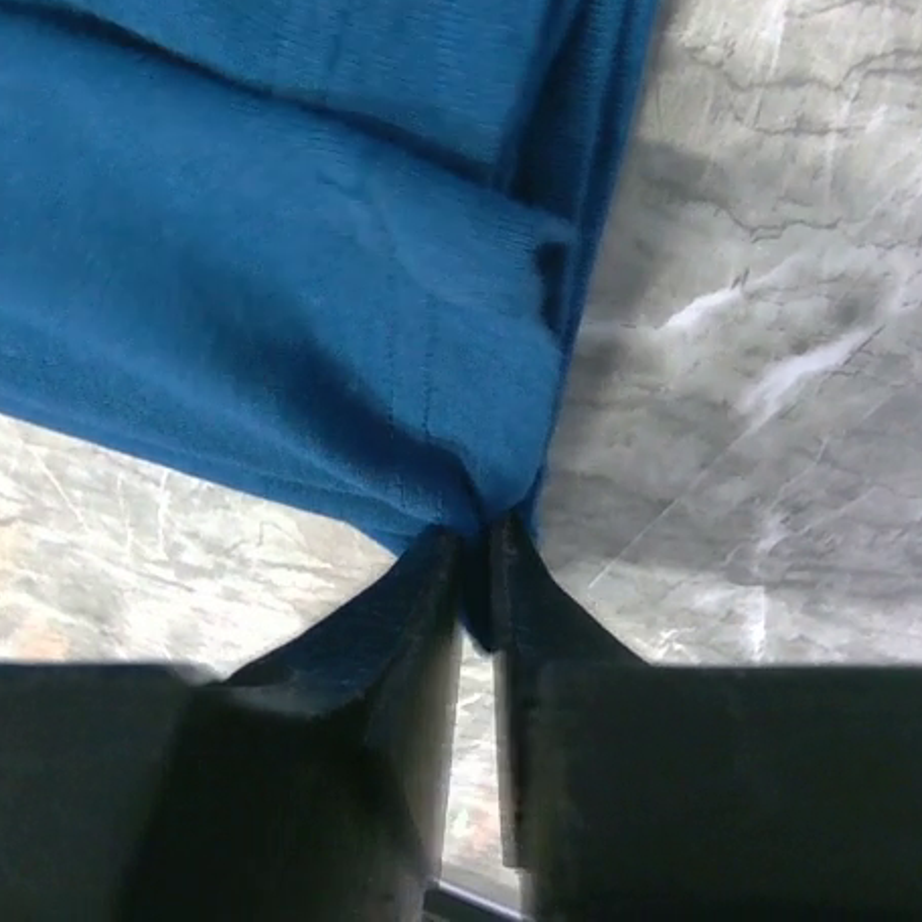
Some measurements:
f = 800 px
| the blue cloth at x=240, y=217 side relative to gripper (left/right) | left |
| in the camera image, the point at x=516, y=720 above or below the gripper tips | below |
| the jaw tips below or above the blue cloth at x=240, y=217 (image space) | below |
